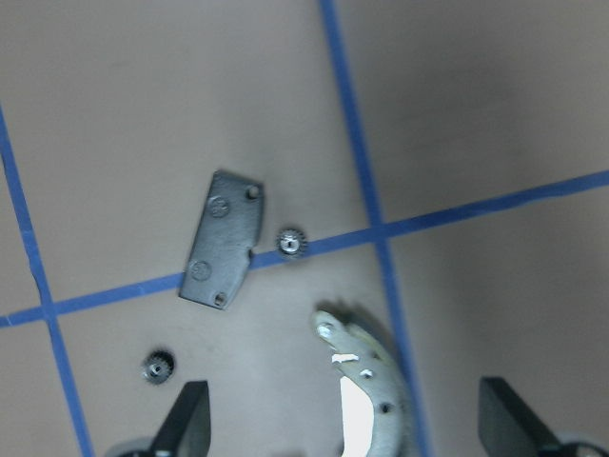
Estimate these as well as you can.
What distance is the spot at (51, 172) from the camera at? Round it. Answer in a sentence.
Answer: The distance from the camera to the spot at (51, 172) comes out to 34 centimeters.
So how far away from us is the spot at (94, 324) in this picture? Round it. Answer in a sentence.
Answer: The camera sees the spot at (94, 324) at a depth of 35 centimeters.
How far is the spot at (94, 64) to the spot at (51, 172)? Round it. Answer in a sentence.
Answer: The distance of the spot at (94, 64) from the spot at (51, 172) is about 9 centimeters.
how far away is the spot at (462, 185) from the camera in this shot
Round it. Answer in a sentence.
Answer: In this image, the depth of the spot at (462, 185) is roughly 32 centimeters.
